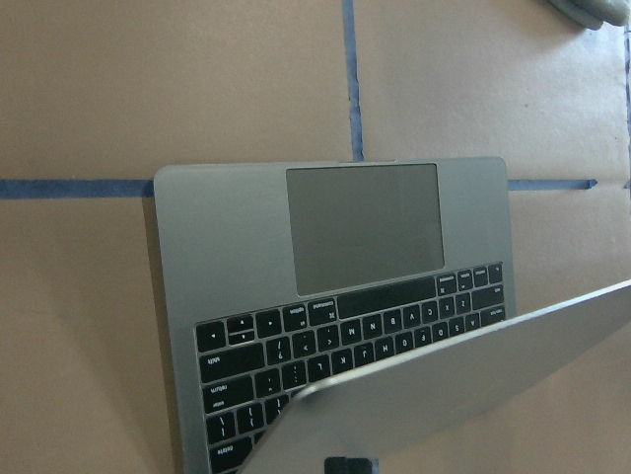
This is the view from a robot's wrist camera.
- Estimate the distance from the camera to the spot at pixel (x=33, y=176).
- approximately 23.7 cm
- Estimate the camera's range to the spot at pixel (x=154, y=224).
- approximately 26.7 cm
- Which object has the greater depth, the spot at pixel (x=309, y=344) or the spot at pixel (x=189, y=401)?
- the spot at pixel (x=309, y=344)
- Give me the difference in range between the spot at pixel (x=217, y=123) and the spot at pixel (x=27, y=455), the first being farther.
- approximately 5.1 cm
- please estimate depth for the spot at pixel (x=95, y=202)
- approximately 25.1 cm
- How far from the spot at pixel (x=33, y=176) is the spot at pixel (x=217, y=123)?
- approximately 10.6 cm
